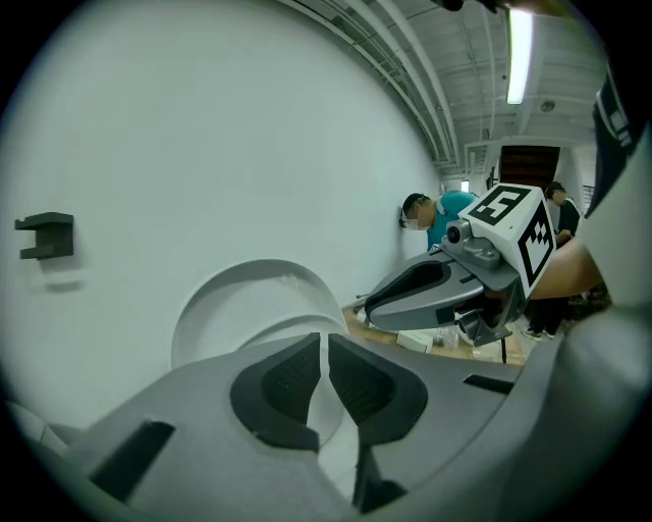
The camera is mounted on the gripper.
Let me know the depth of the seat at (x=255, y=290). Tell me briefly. It's about 250 millimeters away.
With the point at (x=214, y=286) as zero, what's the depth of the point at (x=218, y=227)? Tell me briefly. 191 millimeters more distance.
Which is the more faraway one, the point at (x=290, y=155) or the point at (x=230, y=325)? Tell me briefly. The point at (x=290, y=155) is deeper.
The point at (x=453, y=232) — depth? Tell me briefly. Roughly 131 millimeters.
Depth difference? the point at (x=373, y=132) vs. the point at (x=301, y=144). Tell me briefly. by 358 millimeters
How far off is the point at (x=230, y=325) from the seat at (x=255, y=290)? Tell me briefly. About 72 millimeters, straight-line.
